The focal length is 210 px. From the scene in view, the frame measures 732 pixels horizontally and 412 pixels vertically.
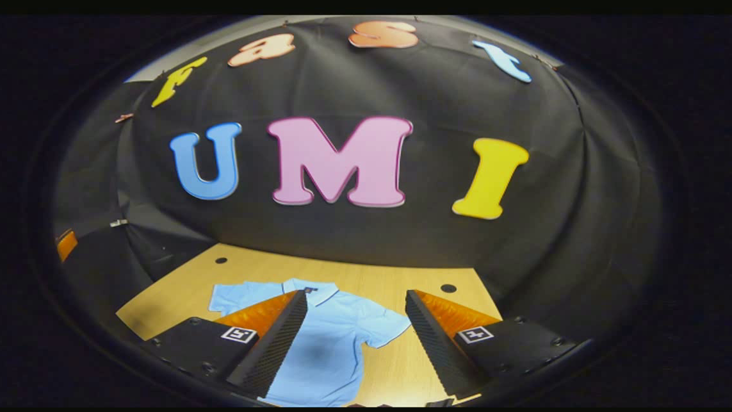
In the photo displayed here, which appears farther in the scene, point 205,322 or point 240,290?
point 240,290

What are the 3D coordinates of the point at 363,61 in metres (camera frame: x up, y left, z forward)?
(0.363, 0.000, 0.345)

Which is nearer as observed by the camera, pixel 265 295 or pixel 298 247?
pixel 265 295

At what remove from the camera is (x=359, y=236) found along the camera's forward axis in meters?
0.55

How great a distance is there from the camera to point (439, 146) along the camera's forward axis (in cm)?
42.7

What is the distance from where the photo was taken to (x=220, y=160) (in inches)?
18.21

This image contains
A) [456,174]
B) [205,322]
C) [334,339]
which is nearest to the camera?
[205,322]

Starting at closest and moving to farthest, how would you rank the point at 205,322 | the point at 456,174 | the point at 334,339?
1. the point at 205,322
2. the point at 334,339
3. the point at 456,174

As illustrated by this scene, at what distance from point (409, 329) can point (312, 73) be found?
0.67m

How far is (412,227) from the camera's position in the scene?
1.727ft

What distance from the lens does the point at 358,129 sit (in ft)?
1.38

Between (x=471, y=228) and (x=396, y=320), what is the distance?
337mm

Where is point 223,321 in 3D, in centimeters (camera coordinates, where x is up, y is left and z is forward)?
(-7.1, 7.6, 7.3)

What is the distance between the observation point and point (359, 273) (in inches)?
21.84

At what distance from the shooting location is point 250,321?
0.08 metres

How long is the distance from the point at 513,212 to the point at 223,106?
873mm

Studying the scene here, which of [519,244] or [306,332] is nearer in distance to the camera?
[306,332]

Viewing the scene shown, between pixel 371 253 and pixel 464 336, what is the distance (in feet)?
1.71

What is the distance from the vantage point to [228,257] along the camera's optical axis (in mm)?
564

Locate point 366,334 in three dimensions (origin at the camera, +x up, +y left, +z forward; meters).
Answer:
(-0.290, -0.005, 0.335)

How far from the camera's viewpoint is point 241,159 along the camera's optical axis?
0.46 meters

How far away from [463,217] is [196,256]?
0.94 m

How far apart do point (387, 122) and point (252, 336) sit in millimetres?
454
